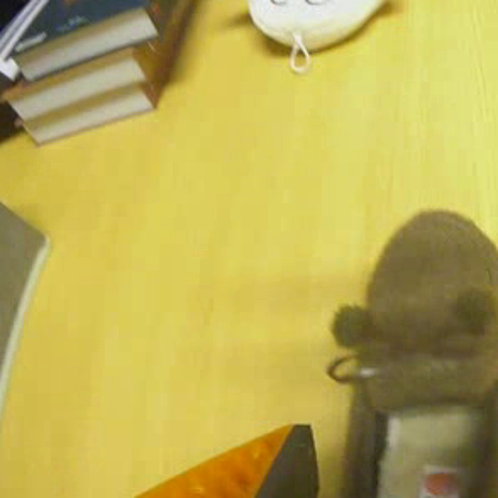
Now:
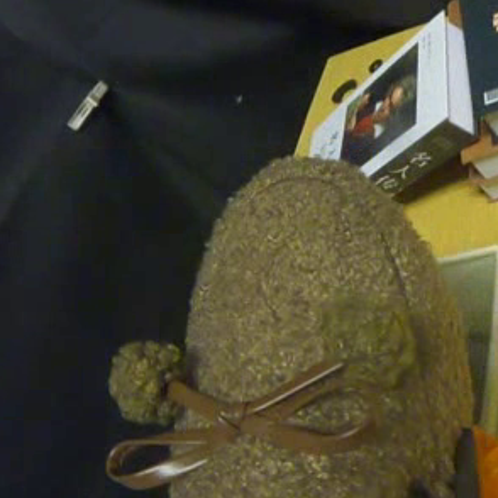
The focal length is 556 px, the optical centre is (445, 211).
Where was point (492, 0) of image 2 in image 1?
out of view
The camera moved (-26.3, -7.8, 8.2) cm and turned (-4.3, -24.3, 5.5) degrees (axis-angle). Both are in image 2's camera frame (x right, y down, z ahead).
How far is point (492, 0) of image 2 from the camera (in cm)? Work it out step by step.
Match in image 1: out of view, so can't triangulate
Depth by eye ≈ 51.6 cm
